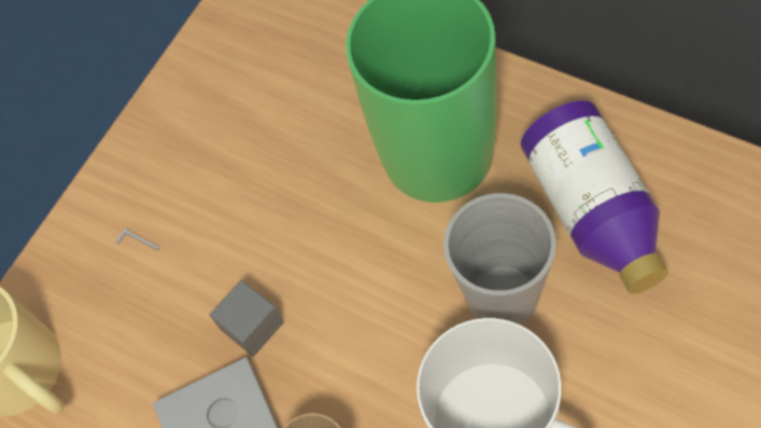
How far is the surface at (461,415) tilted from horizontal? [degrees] 0 deg.
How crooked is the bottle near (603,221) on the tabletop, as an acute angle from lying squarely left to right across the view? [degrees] 68 deg.
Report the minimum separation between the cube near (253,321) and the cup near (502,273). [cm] 12.8 centimeters.
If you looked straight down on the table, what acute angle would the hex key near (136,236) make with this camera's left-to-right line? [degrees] 31 deg.
